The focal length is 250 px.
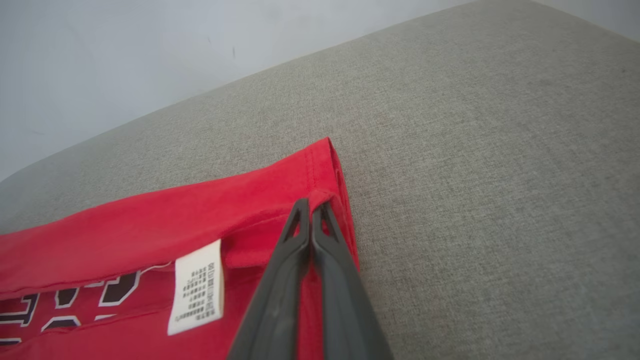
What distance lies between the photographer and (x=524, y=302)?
0.098 m

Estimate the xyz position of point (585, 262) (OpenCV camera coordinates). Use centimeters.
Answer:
(11.3, 3.6, 9.9)

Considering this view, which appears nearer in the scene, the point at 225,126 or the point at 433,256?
the point at 433,256

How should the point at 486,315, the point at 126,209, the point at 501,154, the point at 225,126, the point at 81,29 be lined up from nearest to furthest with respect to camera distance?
the point at 486,315 → the point at 501,154 → the point at 126,209 → the point at 225,126 → the point at 81,29

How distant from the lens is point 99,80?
1.559ft

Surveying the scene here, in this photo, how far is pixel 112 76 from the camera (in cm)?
47.3

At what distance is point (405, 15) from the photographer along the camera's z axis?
1.416 ft

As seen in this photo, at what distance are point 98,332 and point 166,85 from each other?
49.1cm

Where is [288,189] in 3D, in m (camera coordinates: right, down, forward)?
(-0.017, 0.006, 0.132)

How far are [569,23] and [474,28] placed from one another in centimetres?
7.8

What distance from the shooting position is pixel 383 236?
0.131m

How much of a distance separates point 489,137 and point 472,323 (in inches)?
4.20

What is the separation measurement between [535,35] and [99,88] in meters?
0.702

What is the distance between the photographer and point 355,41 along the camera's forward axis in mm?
289

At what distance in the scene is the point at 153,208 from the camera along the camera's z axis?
0.522ft

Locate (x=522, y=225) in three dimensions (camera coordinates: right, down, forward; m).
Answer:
(0.097, 0.022, 0.115)

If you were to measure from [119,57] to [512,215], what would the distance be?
2.060ft

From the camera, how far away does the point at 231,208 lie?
139 millimetres

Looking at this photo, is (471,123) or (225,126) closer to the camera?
(471,123)

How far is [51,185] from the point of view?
0.286 metres

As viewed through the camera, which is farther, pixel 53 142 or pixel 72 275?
pixel 53 142

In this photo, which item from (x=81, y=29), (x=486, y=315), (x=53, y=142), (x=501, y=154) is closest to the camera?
(x=486, y=315)

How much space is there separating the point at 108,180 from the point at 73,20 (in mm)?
380
